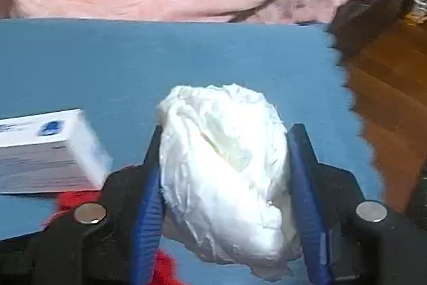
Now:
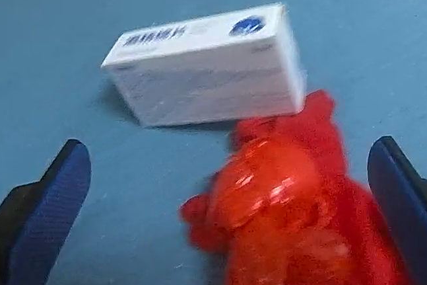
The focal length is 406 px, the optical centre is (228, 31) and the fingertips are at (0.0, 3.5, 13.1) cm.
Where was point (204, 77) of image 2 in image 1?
[26, 164]
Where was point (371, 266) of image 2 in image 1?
out of view
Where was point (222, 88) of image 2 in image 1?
[40, 171]
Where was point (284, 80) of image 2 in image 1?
[80, 168]
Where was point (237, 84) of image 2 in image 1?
[49, 169]
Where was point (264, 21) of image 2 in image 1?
[63, 125]
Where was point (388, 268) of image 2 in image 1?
out of view
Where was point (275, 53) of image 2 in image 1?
[68, 151]
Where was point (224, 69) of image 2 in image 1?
[38, 159]
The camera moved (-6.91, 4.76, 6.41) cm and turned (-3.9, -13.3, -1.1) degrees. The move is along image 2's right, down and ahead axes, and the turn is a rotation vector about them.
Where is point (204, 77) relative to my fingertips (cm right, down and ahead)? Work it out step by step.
Same point in image 1: (26, 164)
Lens distortion: too large to triangulate
Estimated depth ≈ 21.6 cm
Right of the camera = (x - centre x) × depth / focal length = (204 - 228) × 21.6 / 406 = -1.3 cm
Down from the camera = (y - centre y) × depth / focal length = (77 - 31) × 21.6 / 406 = 2.4 cm
From the fingertips = (right, down, depth) - fingertips = (-1.3, 2.4, 21.6) - (0.0, 3.5, 13.1) = (-1.3, -1.1, 8.5) cm
Between the fingers? no
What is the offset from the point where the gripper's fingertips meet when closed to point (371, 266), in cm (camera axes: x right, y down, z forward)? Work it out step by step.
Same point in image 1: out of view, so can't triangulate
Estimated depth ≈ 14.7 cm
Right of the camera ≈ 6.2 cm
Down from the camera ≈ 10.2 cm
From the fingertips = (right, down, depth) - fingertips = (6.2, 10.2, 14.7) - (0.0, 3.5, 13.1) = (6.2, 6.7, 1.6) cm
Between the fingers? no
